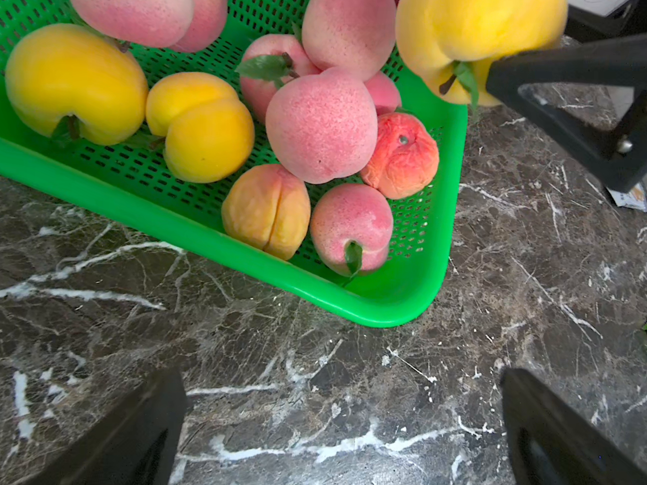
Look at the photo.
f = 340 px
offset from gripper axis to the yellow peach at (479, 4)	6.0 cm to the right and 9.1 cm up
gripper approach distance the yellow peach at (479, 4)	10.3 cm
